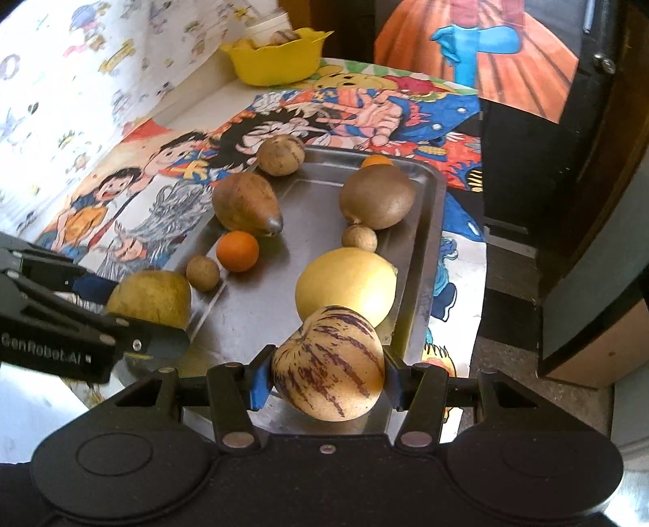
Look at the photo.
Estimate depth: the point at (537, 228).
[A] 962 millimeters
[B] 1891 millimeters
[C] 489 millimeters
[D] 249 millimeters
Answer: A
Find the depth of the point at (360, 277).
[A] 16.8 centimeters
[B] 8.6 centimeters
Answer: A
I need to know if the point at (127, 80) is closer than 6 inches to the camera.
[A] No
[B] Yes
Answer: A
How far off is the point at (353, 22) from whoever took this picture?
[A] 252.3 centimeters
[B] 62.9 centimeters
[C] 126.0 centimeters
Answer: B
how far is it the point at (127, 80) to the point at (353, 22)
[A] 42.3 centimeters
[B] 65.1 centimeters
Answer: B
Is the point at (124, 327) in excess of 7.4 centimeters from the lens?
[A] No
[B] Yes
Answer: B
